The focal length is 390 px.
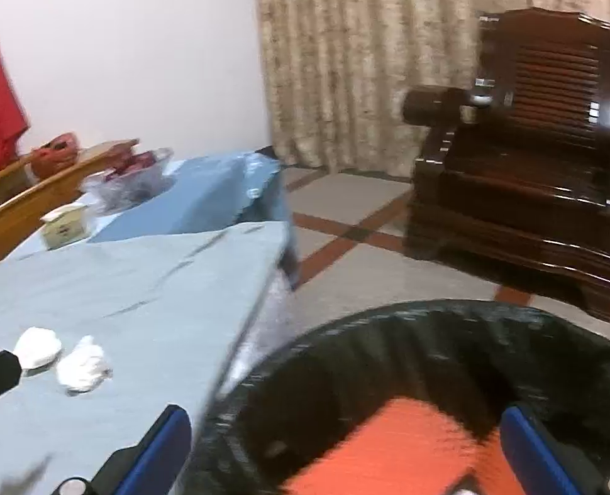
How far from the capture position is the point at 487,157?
4.353ft

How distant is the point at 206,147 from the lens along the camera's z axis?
2388 millimetres

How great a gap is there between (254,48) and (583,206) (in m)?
2.321

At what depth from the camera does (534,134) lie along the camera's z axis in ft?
4.537

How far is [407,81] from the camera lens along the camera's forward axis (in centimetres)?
198.4

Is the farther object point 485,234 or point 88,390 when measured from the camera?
point 485,234

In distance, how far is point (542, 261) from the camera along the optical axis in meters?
1.042

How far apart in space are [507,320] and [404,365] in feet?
0.338

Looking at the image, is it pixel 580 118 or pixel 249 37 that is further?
pixel 249 37

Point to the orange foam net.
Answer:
[383, 472]

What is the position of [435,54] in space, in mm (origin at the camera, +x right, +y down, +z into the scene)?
(660, -1056, 1808)

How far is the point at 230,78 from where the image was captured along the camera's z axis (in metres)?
2.387

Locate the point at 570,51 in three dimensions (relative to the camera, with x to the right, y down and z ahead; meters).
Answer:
(1.066, -0.878, 1.192)

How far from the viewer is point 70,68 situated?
1.574 metres

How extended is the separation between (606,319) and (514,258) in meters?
0.375

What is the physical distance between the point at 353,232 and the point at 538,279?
2.644 feet

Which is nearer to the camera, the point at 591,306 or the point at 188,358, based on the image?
the point at 188,358

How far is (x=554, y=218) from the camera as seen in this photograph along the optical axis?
98.0 cm
